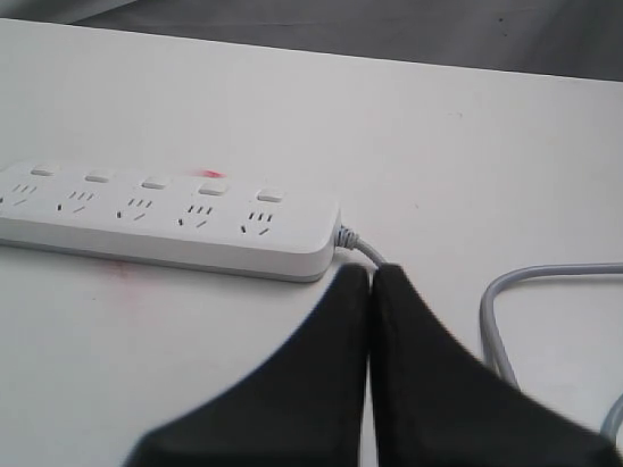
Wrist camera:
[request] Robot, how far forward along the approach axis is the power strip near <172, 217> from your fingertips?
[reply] Estimated 0.248m.
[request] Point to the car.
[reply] I can't tell, because I don't see any car.
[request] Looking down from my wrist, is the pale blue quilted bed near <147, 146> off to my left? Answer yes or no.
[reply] I can't see the pale blue quilted bed here.
